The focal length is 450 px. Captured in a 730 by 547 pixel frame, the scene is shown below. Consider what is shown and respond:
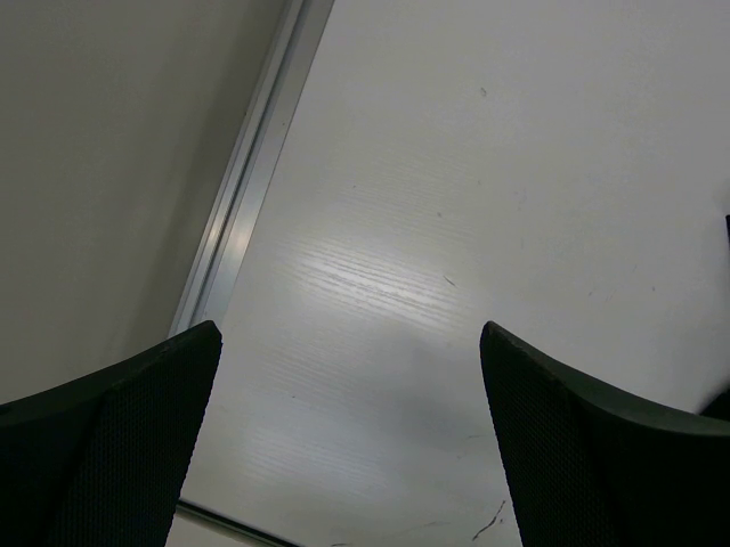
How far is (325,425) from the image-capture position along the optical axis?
1.220ft

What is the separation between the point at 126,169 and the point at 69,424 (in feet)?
1.30

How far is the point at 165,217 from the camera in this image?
1.319 ft

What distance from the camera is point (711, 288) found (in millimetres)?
360

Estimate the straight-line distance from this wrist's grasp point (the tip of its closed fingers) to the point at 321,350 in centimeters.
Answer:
23.5

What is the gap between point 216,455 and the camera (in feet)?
1.23

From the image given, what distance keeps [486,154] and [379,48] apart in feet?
0.45

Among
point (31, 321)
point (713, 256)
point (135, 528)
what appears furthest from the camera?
point (31, 321)

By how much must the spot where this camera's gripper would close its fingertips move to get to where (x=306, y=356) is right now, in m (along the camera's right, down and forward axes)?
(-0.044, 0.049, 0.229)

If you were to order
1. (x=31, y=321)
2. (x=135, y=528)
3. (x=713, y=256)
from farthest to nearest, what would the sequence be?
1. (x=31, y=321)
2. (x=713, y=256)
3. (x=135, y=528)

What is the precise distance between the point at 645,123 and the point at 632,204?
0.235ft

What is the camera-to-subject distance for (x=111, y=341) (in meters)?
0.40

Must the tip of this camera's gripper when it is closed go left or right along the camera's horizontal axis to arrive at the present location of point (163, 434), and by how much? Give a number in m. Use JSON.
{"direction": "left", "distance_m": 0.042}

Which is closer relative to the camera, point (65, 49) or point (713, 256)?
point (713, 256)

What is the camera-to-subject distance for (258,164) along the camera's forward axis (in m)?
0.40

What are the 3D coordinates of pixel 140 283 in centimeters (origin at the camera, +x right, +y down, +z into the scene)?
(-20.0, 0.5, 39.8)

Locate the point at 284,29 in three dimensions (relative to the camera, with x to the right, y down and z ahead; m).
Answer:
(-0.075, -0.232, 0.414)

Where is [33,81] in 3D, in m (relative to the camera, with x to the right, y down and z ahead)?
(-0.319, -0.189, 0.426)

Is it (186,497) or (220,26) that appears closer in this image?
(186,497)

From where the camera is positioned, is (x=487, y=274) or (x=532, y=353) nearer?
(x=532, y=353)

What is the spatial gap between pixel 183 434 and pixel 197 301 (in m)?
0.29

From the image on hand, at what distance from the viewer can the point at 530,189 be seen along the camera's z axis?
1.242ft

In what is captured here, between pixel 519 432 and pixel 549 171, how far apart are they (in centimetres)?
32.2

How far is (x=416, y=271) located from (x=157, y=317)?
0.759ft

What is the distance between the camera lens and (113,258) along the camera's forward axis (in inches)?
15.86

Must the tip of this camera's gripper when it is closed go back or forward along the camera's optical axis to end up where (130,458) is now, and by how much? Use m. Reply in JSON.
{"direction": "back", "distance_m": 0.056}

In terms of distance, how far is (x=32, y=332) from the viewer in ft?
1.32
